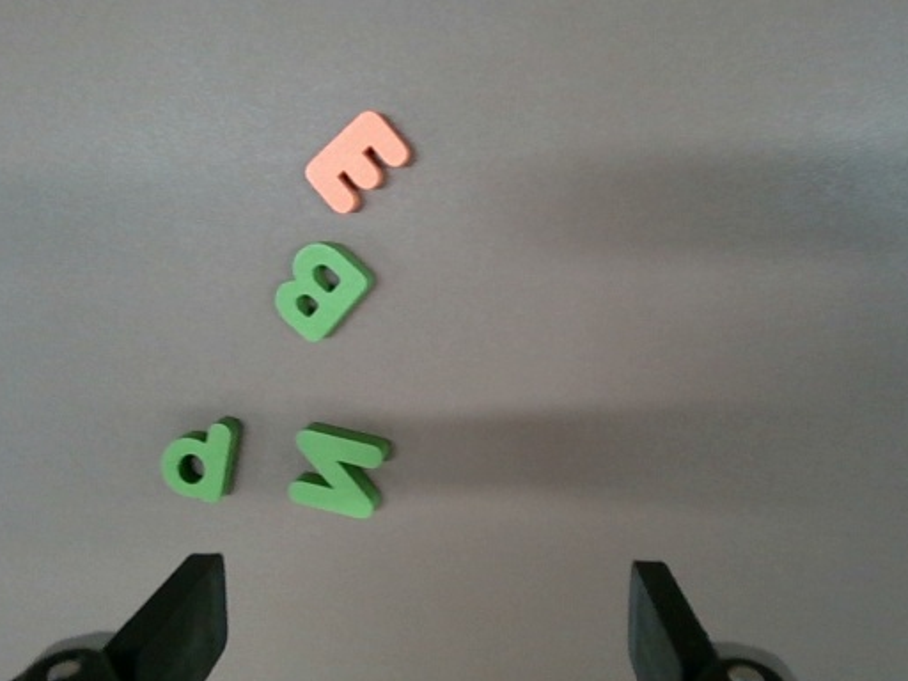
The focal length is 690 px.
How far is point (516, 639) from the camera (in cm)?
26.4
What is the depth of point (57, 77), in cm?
23.7
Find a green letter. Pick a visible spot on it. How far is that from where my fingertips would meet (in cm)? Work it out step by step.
Where the fingertips would meet: pixel (428, 593), depth ≈ 16.4 cm
Green letter: pixel (330, 281), depth ≈ 24.2 cm
Ahead = object depth - fingertip depth = 24.2 - 16.4 = 7.8 cm
Right of the fingertips ≈ -3.9 cm
Down from the fingertips ≈ -8.1 cm
Straight-line distance = √(ahead² + right² + down²) = √(7.8² + (-3.9)² + (-8.1)²) = 11.9 cm
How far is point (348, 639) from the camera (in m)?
0.271
